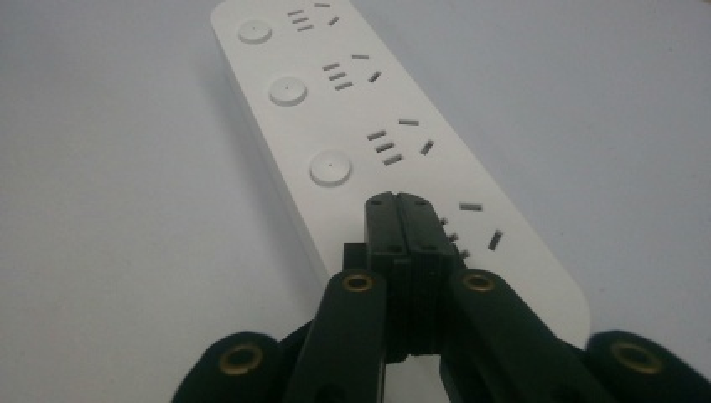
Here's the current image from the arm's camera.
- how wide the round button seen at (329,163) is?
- About 0.6 inches
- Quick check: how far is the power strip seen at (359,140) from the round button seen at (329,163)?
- About 0.6 inches
